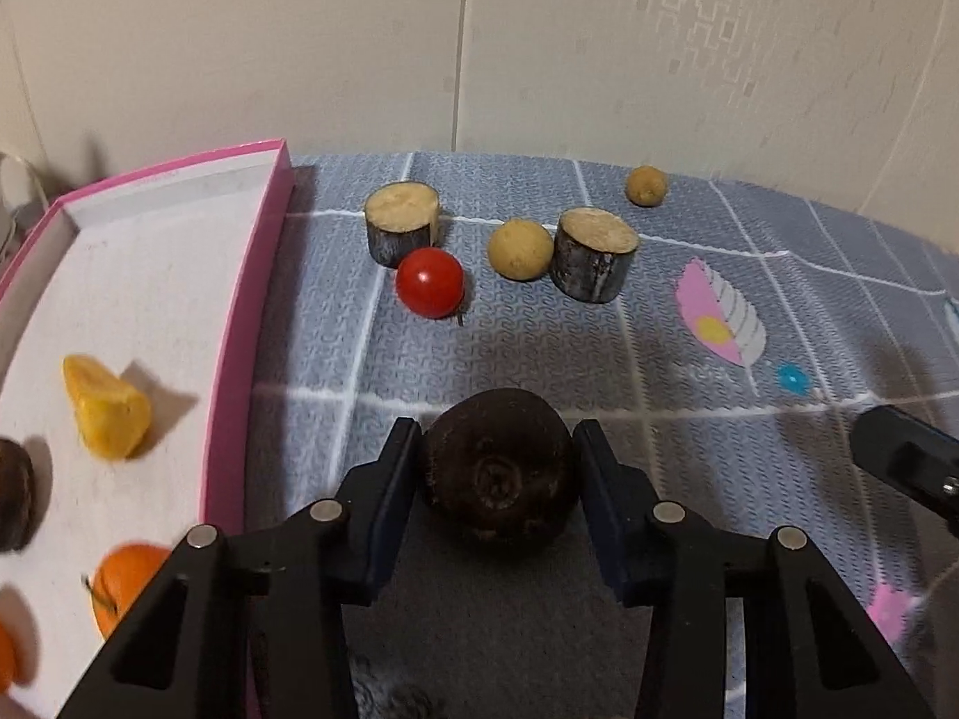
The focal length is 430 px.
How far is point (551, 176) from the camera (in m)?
0.247
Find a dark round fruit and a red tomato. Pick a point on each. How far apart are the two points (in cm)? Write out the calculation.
Dark round fruit: at (500, 474), depth ≈ 10.1 cm
Red tomato: at (430, 276), depth ≈ 15.3 cm
Gap in the image plane ≈ 5.9 cm
Depth gap = 15.3 − 10.1 = 5.2 cm
Total distance = √(gap in the image plane² + depth gap²) = √(5.9² + 5.2²) = 7.9 cm
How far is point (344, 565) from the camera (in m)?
0.065
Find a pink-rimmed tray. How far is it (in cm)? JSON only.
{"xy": [144, 270], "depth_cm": 16.8}
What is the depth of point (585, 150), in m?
0.273
